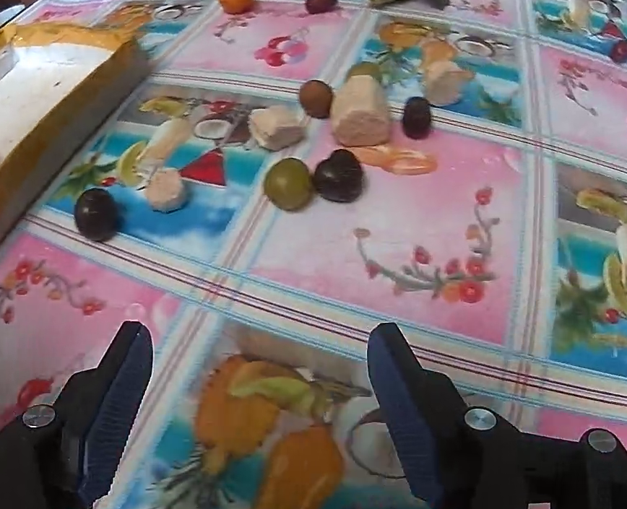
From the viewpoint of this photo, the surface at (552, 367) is 6.8 inches away.
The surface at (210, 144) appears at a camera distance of 10.2 inches.
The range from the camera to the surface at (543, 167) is 9.3 inches.
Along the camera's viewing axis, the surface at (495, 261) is 8.0 inches out.
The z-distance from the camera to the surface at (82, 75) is 12.4 inches.
